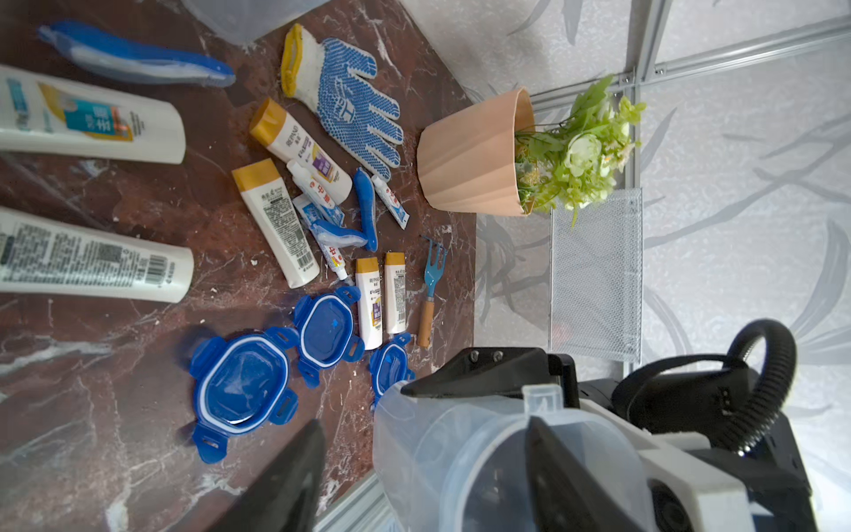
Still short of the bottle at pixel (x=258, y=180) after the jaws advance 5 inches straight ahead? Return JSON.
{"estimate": true}
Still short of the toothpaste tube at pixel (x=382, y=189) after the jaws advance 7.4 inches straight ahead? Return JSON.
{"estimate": true}
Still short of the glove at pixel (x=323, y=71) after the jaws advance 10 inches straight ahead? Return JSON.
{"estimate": true}
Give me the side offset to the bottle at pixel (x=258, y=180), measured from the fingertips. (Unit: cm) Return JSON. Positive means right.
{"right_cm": -15.1}
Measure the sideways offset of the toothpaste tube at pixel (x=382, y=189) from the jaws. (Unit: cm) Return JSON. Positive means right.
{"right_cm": -5.9}
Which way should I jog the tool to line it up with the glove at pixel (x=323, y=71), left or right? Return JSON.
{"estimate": "left"}
